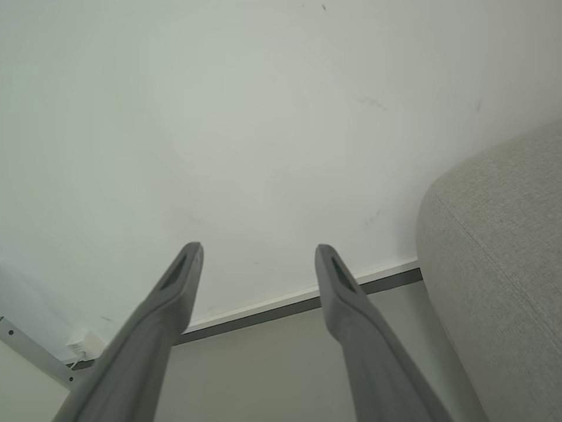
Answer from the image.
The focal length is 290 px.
What's the straight distance from the spot at pixel (451, 89) over to the spot at pixel (348, 13)? In centimeters, please. Leave out the unit.
Answer:
20.9
The spot at pixel (451, 258) or the spot at pixel (57, 334), farther from camera?
Answer:
spot at pixel (57, 334)
Give the 3D distance separating the spot at pixel (468, 153) and the spot at pixel (278, 15). In centimeters, please. Leave out the unit.
Answer:
41.2
Give me the depth of the spot at pixel (278, 15). In centimeters, please. Leave out the unit.
Answer:
45.6
How far does the camera sit from the spot at pixel (451, 89)? In centimeters, please. Leave out the unit.
Answer:
49.8
Please tell me whether the spot at pixel (348, 13) or the spot at pixel (468, 153) is farther from the camera.
Answer:
spot at pixel (468, 153)
Give me the depth of the spot at pixel (140, 77). In centimeters, please. Leave out the unit.
Answer:
50.2
